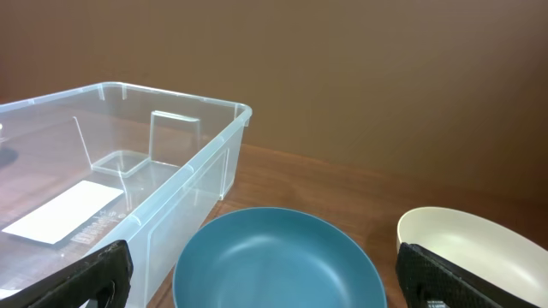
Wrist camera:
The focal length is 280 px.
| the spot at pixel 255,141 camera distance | 0.654 m |
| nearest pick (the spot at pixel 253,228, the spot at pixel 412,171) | the spot at pixel 253,228 |
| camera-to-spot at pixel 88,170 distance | 0.460 m |
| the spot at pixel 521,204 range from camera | 0.561 m |
